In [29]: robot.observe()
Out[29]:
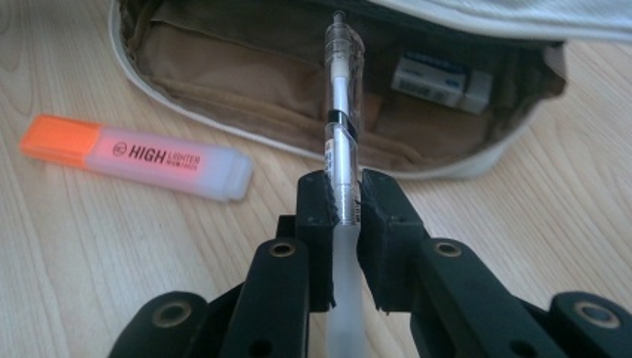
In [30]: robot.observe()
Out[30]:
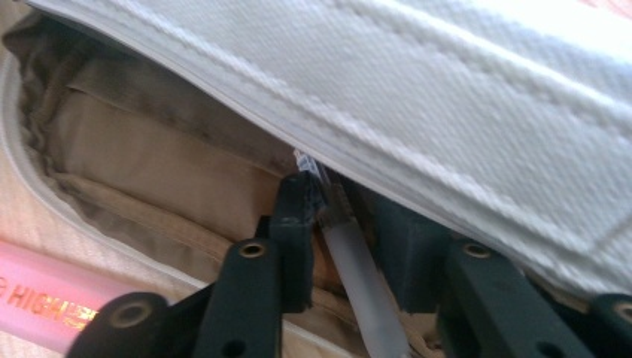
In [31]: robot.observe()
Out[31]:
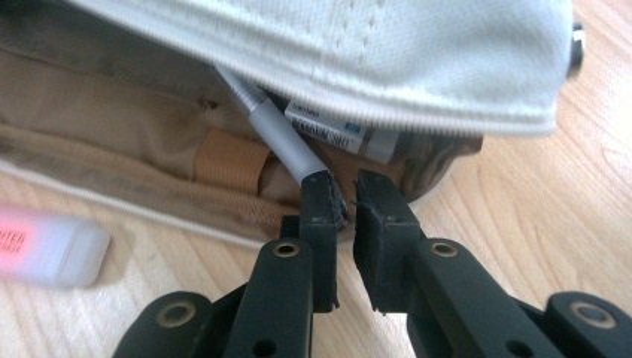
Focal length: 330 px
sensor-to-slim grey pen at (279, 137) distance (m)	0.114
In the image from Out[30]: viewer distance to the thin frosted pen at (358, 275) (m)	0.091
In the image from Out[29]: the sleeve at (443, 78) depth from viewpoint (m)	0.145
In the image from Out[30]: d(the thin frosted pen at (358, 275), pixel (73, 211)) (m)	0.105
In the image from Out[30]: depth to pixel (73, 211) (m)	0.117
